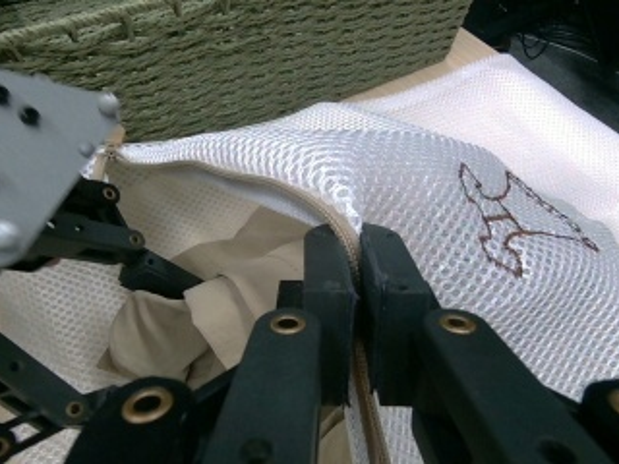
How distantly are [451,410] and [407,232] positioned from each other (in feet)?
0.364

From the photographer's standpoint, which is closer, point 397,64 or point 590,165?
point 590,165

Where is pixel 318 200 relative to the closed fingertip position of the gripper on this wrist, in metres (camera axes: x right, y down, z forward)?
(-0.007, -0.015, 0.005)

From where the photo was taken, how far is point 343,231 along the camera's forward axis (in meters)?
0.107

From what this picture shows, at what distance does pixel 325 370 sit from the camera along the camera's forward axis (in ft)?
0.255

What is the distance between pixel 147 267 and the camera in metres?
0.180

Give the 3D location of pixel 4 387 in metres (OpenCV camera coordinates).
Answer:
(-0.092, 0.047, 0.127)

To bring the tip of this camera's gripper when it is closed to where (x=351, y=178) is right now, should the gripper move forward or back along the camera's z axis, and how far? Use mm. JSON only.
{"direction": "forward", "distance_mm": 26}

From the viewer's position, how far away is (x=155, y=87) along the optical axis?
0.245 meters

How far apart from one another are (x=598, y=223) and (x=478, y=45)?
0.233 meters

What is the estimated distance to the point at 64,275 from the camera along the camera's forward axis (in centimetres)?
24.2

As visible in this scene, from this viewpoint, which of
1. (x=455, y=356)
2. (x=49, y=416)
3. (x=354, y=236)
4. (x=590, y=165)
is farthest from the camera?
(x=590, y=165)

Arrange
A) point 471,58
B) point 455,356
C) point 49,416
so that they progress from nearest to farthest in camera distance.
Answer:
point 455,356 < point 49,416 < point 471,58

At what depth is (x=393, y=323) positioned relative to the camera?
0.077 metres

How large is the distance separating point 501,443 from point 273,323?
3.8cm

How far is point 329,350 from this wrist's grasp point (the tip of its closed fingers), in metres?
0.038

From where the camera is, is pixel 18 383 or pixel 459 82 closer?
pixel 18 383

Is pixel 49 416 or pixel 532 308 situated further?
pixel 532 308

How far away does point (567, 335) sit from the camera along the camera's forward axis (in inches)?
7.08

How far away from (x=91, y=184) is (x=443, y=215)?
145 mm

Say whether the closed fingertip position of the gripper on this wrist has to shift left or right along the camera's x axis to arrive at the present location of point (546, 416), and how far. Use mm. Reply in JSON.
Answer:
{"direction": "right", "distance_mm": 19}

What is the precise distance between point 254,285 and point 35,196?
81 millimetres

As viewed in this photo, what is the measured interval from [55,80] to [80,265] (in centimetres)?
10.2

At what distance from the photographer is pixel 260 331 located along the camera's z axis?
69 mm

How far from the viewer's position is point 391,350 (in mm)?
78

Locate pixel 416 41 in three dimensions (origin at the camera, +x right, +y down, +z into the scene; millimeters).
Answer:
(93, -166, 363)

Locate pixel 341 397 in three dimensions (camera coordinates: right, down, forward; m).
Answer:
(0.006, 0.031, 0.078)
